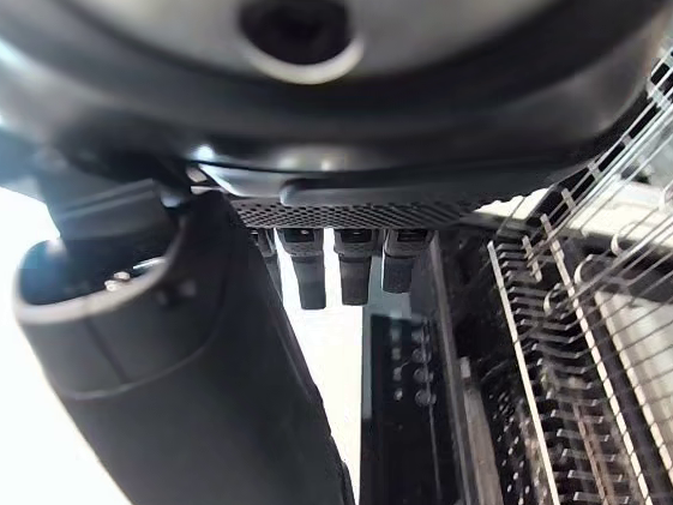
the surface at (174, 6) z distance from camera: 43 millimetres
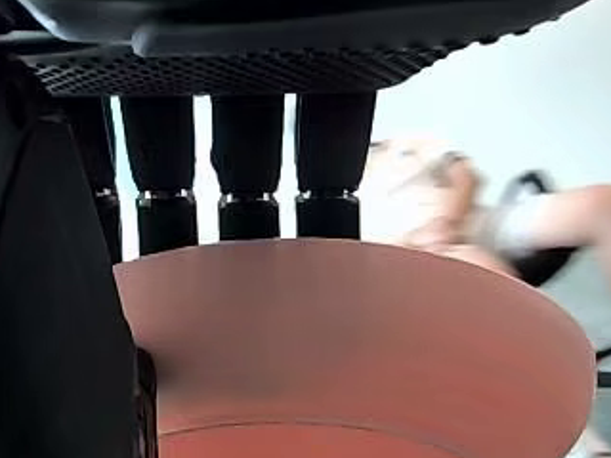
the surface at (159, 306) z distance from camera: 118 millimetres
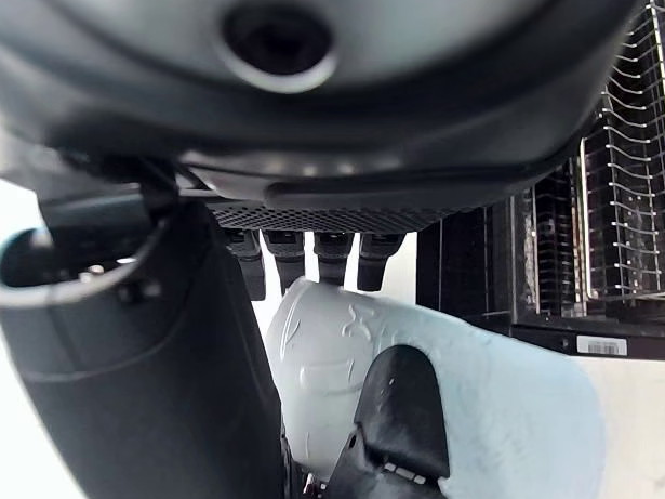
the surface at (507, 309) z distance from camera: 300 millimetres
